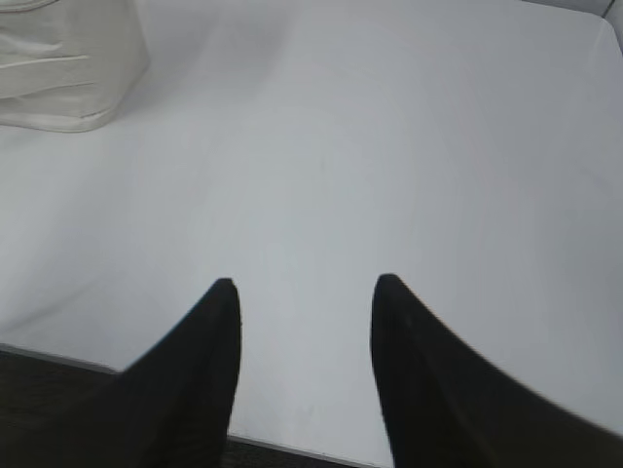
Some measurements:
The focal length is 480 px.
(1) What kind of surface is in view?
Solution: A plain white tabletop.
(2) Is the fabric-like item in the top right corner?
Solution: No, it's in the top left corner.
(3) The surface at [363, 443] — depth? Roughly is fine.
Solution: 11 in
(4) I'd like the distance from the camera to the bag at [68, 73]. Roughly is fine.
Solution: 14 in
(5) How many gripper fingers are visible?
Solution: Two gripper fingers are visible.
